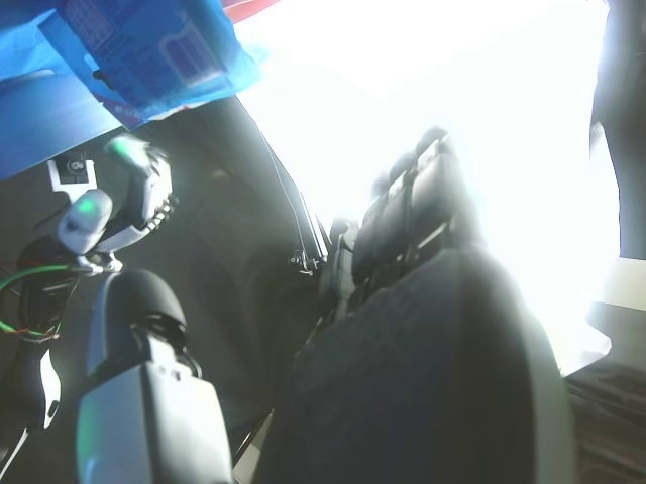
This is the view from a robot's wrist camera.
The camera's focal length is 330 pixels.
The camera sees the surface at (71, 43) at a depth of 19.5 centimeters.
Seen from the camera, the surface at (318, 251) lies further off than the surface at (202, 34) by about 62.2 centimeters.
The distance between the lens and the surface at (584, 197) is 44.5 centimeters.
The distance between the lens and the surface at (230, 51) is 14.0 centimeters.
